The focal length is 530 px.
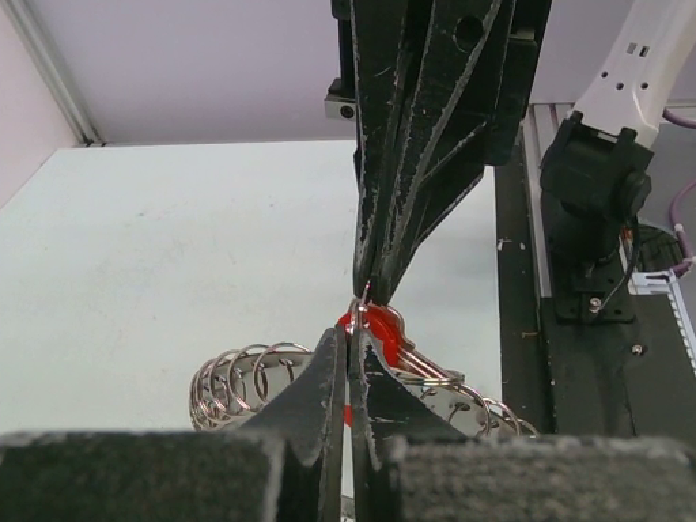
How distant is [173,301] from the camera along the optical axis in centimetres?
59.2

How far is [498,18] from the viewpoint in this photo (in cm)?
15.8

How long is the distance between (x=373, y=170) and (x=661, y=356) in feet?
1.329

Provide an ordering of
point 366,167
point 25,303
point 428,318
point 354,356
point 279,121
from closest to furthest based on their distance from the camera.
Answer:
point 354,356
point 366,167
point 428,318
point 25,303
point 279,121

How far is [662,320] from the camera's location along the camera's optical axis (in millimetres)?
485

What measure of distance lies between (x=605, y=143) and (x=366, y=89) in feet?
1.192

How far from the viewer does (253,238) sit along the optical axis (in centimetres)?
65.3

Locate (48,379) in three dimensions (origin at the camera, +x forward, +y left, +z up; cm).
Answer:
(53.4, 30.4, -12.1)

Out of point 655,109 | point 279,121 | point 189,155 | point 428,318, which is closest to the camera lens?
point 655,109

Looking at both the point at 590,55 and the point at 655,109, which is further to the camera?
the point at 590,55

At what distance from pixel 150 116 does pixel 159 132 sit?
3.1cm

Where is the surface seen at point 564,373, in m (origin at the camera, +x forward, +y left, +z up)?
(0.459, -0.191, -0.099)

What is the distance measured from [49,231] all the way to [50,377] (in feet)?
0.863

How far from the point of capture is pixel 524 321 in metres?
0.519

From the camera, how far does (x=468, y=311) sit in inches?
20.90

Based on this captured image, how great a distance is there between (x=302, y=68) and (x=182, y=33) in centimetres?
18.6

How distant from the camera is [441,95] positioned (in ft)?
0.531

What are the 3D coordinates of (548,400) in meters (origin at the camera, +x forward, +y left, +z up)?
(0.451, -0.173, -0.120)

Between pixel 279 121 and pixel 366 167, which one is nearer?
pixel 366 167

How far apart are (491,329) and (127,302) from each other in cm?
39.9

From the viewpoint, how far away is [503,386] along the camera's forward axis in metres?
0.467

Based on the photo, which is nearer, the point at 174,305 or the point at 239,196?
the point at 174,305

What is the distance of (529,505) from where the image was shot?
0.031 meters
